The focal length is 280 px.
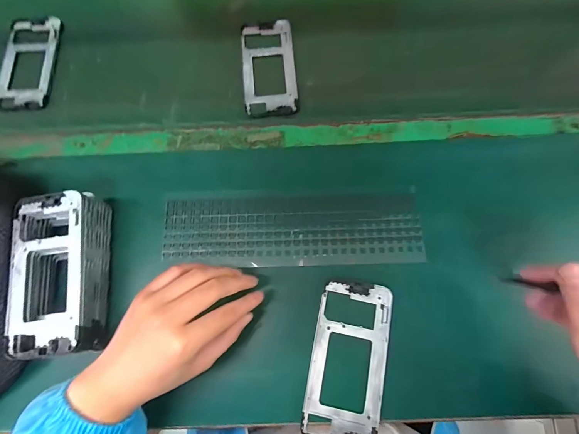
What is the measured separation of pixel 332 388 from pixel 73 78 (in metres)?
0.54

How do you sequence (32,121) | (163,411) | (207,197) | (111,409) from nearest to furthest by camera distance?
(111,409) → (163,411) → (207,197) → (32,121)

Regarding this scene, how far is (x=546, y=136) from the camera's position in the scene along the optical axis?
0.36 meters

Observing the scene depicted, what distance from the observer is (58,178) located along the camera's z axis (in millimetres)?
339

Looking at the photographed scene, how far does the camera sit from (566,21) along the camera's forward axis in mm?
445

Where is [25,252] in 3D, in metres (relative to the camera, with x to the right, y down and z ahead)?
(-0.271, 0.036, 0.287)

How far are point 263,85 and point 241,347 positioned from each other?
1.134 ft

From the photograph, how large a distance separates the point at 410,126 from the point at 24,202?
1.502 ft

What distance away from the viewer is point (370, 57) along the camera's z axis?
0.43 m

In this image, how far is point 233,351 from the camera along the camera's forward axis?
30.5cm

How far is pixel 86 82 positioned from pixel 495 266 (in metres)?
0.59

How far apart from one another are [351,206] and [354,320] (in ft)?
0.43

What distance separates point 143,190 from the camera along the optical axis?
1.142 ft

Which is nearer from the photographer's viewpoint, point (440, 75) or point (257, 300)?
point (257, 300)

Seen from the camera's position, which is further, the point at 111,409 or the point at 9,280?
the point at 9,280

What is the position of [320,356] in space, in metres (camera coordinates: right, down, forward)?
(0.032, 0.147, 0.294)

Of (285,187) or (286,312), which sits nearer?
(286,312)

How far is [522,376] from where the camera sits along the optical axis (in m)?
0.30

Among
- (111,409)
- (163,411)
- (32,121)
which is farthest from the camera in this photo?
(32,121)

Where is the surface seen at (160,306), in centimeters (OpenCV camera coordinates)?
(-10.2, 7.1, 22.0)

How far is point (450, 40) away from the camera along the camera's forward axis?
1.349 feet

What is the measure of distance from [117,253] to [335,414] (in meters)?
0.30

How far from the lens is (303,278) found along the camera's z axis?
32.1 centimetres
